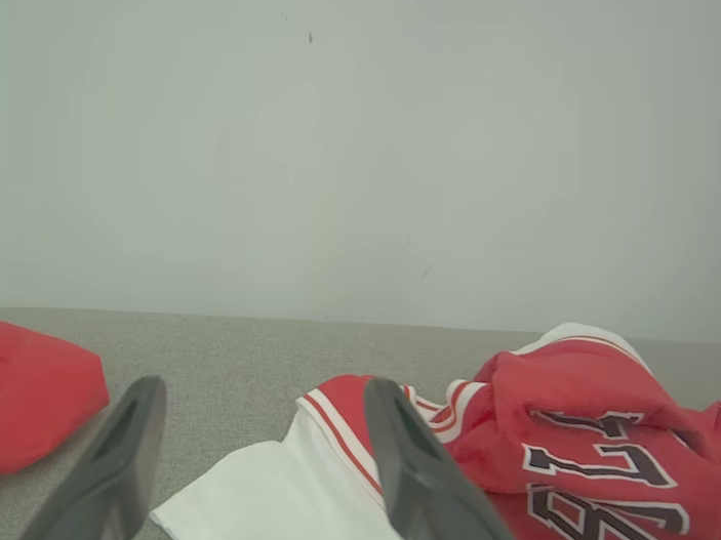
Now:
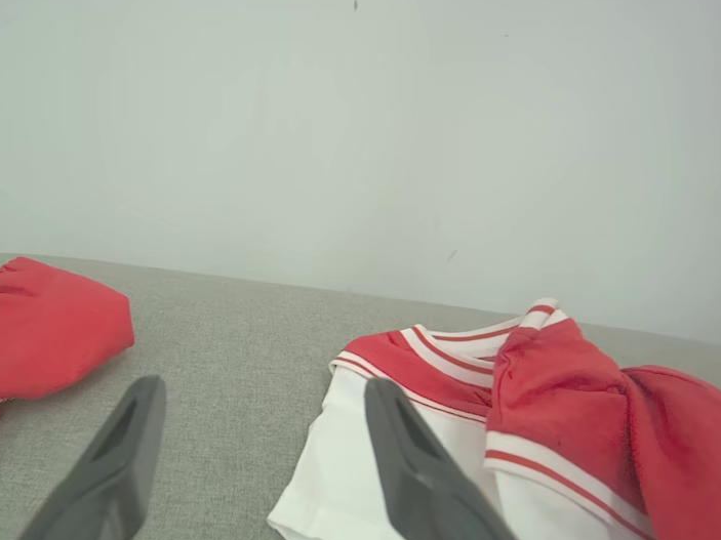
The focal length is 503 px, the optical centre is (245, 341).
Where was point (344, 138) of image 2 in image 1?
[309, 169]
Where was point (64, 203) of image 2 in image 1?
[34, 251]
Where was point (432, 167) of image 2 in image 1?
[397, 191]
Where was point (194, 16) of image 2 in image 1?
[151, 61]
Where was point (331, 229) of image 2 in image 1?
[304, 257]
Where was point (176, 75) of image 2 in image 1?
[138, 118]
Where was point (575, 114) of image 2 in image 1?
[532, 130]
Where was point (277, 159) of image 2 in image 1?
[244, 193]
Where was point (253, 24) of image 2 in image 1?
[211, 64]
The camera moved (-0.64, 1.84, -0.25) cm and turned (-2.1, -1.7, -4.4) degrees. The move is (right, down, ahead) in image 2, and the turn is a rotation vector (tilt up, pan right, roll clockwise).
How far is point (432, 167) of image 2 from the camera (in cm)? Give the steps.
Match in image 1: (397, 191)
Lens distortion: small
Corrected for the turn = (397, 191) rotated by (2.1, 1.7, 4.4) degrees = (427, 182)
Parallax in y = 182 - 167 = 15 px
Pixels from centre = 182 - 341 = -159 px
Depth = (focal length · move down - pixels from centre · move ahead) / parallax = (503 · 1.84 - (-159) · (-0.25)) / 15 = (925.52 - 39.75) / 15 = 885.77 / 15 = 59.1 cm
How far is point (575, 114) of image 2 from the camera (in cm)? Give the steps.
Match in image 1: (532, 130)
Lens distortion: too large to triangulate
Depth ≈ 55.1 cm
